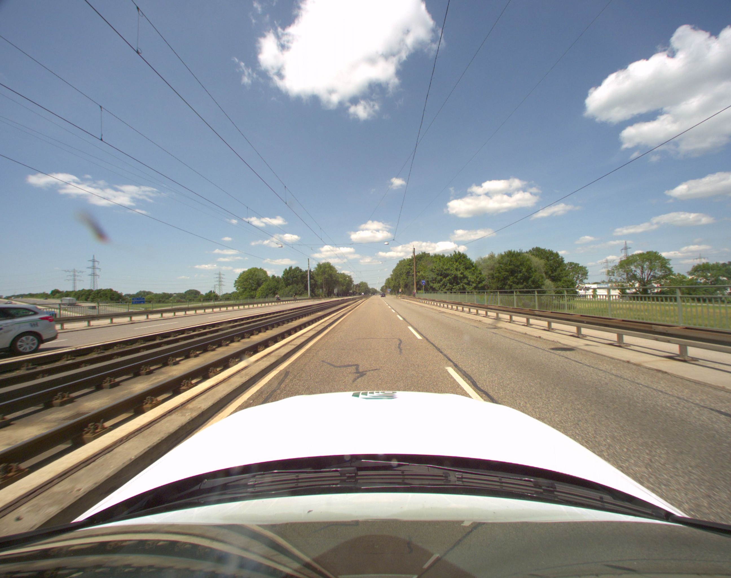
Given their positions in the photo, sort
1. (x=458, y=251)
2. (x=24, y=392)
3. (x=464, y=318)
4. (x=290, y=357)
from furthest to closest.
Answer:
(x=458, y=251), (x=464, y=318), (x=290, y=357), (x=24, y=392)

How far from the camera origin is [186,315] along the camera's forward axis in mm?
23500

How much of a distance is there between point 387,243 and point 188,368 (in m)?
30.2

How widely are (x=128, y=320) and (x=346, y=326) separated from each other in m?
17.8

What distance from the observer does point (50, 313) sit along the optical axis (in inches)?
335

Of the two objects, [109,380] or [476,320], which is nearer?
[109,380]

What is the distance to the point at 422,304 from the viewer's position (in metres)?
29.9

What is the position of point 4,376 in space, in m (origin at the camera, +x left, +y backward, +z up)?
(7.39, -5.52, -1.78)

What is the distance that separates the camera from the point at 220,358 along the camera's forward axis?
22.0 feet

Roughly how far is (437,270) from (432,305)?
26.6 m

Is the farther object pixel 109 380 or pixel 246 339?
pixel 246 339

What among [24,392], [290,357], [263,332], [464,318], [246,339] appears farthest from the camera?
[464,318]

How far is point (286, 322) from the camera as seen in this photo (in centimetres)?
1392

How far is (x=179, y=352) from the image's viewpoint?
21.1 feet

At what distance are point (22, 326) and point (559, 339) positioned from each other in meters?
15.0

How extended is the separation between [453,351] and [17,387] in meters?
8.42

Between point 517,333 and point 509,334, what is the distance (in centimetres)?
42

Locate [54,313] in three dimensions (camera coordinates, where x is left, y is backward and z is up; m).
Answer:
(9.87, -8.54, -0.81)

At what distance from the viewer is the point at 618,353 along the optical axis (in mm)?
5928

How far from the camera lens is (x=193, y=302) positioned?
3002cm

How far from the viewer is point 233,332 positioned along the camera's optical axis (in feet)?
33.4

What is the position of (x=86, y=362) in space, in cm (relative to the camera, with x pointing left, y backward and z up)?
(603, -581, -157)

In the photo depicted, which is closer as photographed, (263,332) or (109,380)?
(109,380)
